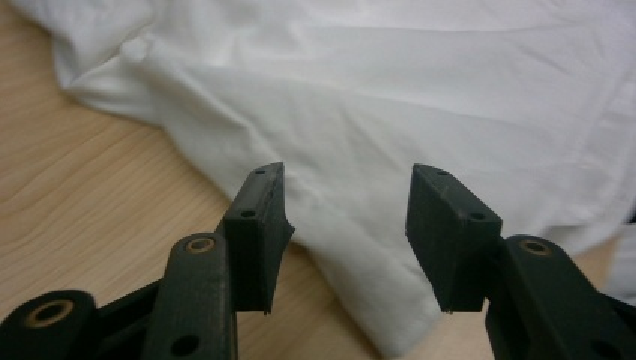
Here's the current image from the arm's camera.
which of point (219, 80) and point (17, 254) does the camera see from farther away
point (219, 80)

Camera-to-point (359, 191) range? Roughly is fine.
0.18 m

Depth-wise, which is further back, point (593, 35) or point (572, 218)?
point (593, 35)

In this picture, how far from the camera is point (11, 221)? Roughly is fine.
0.15 m

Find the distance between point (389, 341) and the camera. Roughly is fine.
0.14 m

